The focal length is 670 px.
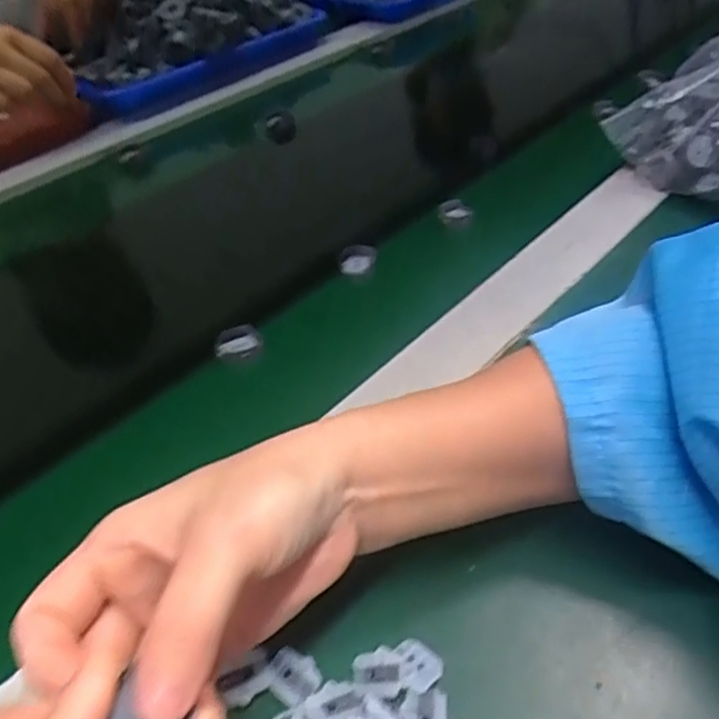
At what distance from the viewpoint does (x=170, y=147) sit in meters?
0.879

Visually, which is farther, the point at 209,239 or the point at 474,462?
the point at 209,239

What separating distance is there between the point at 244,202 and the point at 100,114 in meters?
0.274

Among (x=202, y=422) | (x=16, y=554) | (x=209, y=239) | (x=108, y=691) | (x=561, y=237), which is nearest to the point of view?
(x=108, y=691)

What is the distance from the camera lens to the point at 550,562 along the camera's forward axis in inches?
11.90

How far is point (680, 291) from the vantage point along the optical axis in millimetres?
284

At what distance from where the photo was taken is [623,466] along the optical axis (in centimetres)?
27.2

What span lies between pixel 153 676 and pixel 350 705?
10.6cm

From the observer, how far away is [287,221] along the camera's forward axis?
1014mm

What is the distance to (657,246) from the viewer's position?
1.076 ft

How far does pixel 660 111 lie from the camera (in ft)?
1.650

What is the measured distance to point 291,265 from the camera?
1.069 metres

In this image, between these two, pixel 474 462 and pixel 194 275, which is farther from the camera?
pixel 194 275

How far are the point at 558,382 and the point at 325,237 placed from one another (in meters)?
0.826

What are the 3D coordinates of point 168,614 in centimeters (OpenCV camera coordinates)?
(-5.2, 7.0, 18.4)

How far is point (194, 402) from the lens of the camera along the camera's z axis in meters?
0.425

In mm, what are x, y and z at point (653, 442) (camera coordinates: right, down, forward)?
(121, 34, 277)

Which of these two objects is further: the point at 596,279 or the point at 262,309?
the point at 262,309

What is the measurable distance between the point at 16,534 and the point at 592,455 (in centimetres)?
31.3

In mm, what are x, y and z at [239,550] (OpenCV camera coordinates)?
(-36, 57, 200)

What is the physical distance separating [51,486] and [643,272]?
345mm

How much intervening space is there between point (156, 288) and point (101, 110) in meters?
0.365

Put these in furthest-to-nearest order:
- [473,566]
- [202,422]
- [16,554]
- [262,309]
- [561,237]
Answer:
[262,309] > [561,237] > [202,422] > [16,554] > [473,566]
